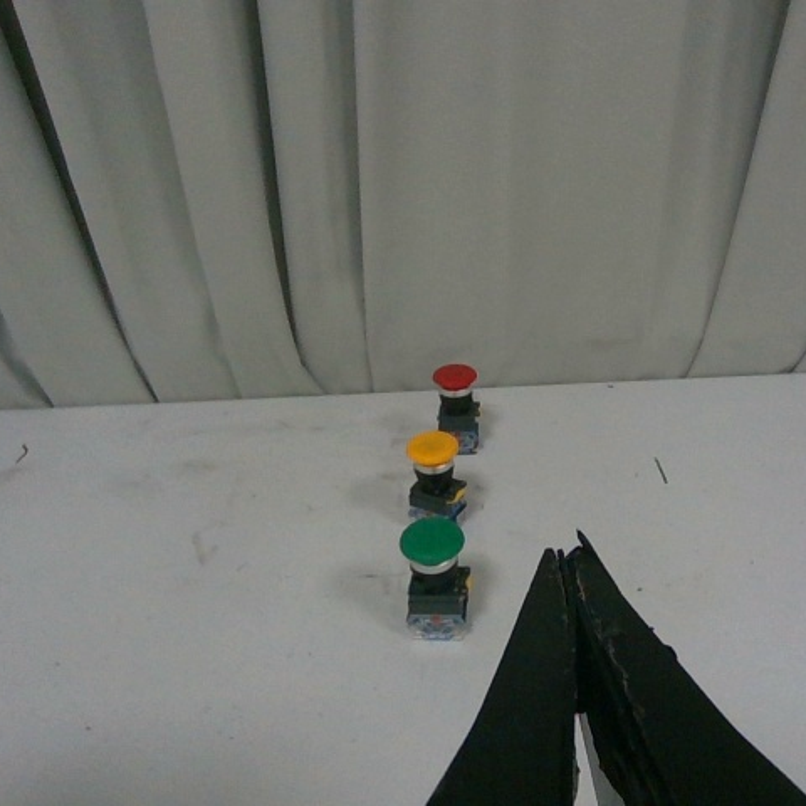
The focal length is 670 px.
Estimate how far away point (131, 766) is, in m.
0.355
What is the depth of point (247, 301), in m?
0.616
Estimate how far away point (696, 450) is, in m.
0.596
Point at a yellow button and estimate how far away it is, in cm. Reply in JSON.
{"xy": [429, 449], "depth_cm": 47.7}
